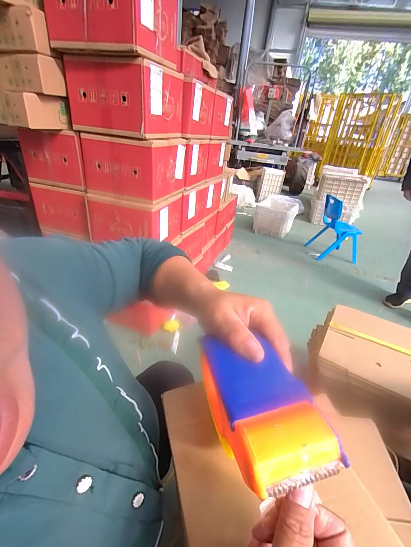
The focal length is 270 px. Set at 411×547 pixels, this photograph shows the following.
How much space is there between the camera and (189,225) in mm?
1375

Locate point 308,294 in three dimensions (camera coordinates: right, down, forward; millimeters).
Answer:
(793, 163, 2057)

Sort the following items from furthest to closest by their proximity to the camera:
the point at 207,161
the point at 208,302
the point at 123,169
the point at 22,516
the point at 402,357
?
the point at 207,161
the point at 123,169
the point at 402,357
the point at 208,302
the point at 22,516

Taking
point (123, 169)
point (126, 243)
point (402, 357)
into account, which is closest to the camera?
point (126, 243)

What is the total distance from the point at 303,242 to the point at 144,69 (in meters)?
2.180

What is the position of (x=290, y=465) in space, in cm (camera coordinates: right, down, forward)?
(4.9, 11.0, 15.3)

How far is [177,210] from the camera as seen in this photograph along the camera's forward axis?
1.209 m

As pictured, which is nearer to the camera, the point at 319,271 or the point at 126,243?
the point at 126,243

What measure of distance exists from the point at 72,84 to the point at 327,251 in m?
2.109

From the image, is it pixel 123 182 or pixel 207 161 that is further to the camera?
pixel 207 161

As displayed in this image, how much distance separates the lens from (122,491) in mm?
239

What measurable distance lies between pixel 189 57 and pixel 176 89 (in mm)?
1012

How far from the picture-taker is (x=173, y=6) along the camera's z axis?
3.030 feet

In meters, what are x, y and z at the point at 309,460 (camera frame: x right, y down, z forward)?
(0.061, 0.109, 0.156)

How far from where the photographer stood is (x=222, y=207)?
1925mm

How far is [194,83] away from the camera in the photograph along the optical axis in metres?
1.073

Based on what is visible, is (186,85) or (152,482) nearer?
(152,482)

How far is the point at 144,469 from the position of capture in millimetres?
270

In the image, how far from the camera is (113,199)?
1.036 m

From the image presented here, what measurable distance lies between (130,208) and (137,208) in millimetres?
29

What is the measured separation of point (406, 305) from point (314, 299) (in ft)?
1.889

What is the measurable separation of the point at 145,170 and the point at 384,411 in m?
1.071

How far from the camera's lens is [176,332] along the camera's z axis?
1315 millimetres
